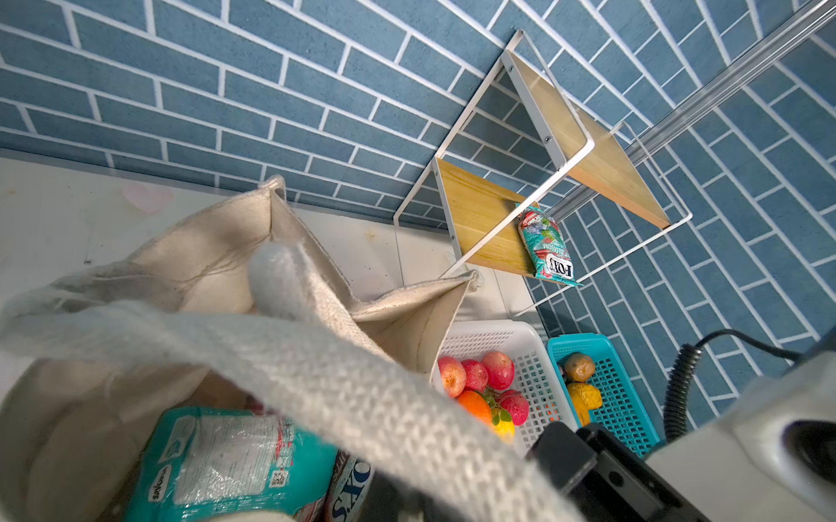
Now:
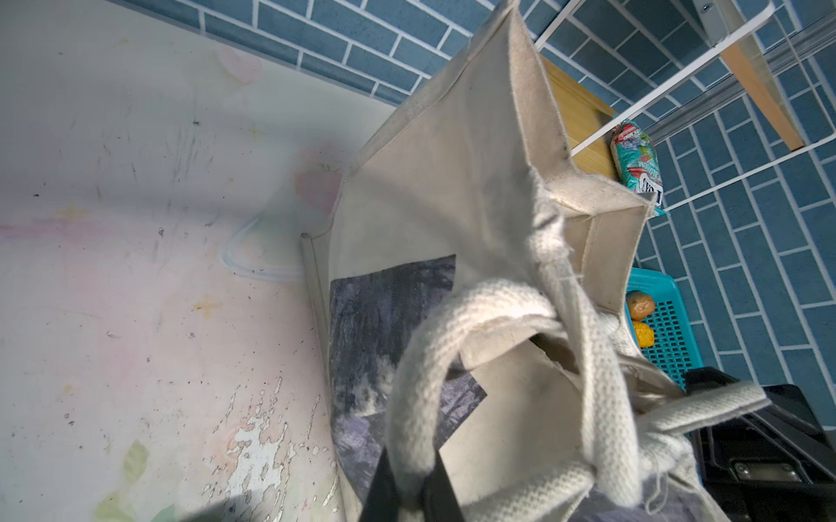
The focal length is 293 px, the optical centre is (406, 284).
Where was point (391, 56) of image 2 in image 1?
[306, 172]
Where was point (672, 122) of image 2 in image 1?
[577, 197]
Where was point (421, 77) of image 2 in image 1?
[339, 185]
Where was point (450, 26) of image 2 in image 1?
[356, 146]
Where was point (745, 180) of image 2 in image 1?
[645, 246]
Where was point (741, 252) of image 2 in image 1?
[656, 308]
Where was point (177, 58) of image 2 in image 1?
[75, 200]
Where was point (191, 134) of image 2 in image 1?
[81, 274]
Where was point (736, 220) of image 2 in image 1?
[645, 279]
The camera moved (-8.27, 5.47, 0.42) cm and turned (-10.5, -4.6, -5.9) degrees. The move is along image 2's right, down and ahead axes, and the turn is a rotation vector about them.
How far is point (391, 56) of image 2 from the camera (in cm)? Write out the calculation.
Match in image 1: (306, 172)
Lens distortion: small, but non-square pixels can throw off triangulation
Depth ≈ 46.4 cm
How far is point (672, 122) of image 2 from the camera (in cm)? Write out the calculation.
Match in image 1: (577, 197)
Lens distortion: small, but non-square pixels can throw off triangulation
Depth ≈ 67.4 cm
